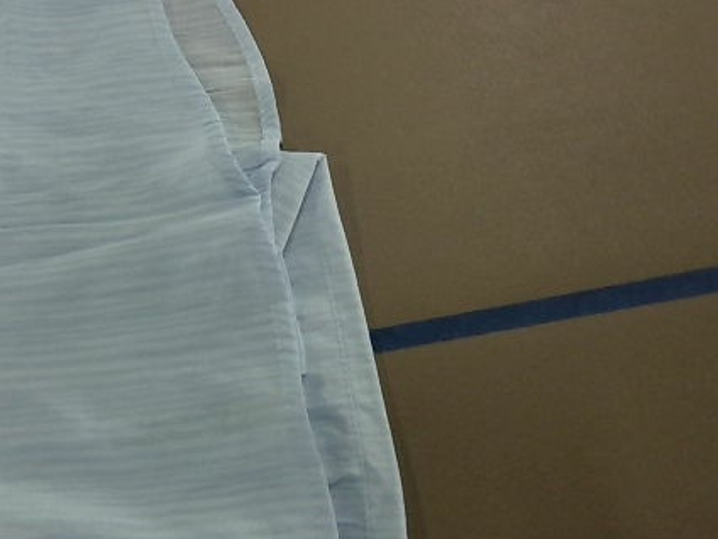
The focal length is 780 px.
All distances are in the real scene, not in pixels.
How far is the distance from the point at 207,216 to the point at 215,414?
0.09m

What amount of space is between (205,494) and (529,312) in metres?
0.14

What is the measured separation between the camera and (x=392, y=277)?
1.071 ft

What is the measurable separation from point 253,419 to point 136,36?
20.0cm

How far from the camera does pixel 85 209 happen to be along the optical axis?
35.2 cm

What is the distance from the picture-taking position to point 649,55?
342mm

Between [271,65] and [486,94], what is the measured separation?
0.330ft

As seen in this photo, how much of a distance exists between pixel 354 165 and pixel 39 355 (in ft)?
0.52

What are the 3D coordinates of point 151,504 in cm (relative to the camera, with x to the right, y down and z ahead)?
(-8.1, 9.1, 30.5)

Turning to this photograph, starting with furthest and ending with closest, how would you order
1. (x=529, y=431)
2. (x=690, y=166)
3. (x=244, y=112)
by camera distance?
(x=244, y=112)
(x=690, y=166)
(x=529, y=431)

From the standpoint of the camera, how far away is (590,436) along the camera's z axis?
30.0 cm

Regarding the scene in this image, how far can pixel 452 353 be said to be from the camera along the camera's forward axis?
0.31m

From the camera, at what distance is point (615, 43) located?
1.134 ft

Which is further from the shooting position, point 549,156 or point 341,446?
point 549,156

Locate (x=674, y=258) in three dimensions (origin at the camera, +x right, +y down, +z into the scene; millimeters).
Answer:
(122, -5, 316)

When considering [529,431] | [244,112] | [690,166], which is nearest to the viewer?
[529,431]

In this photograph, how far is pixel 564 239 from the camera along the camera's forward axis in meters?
0.32

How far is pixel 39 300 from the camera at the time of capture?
1.106 ft

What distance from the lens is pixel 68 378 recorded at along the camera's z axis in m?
0.32

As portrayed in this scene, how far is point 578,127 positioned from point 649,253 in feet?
0.20

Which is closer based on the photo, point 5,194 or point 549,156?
point 549,156

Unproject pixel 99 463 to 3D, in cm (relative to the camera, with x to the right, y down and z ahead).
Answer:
(-10.4, 7.7, 31.1)

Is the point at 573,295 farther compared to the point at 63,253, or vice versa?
the point at 63,253
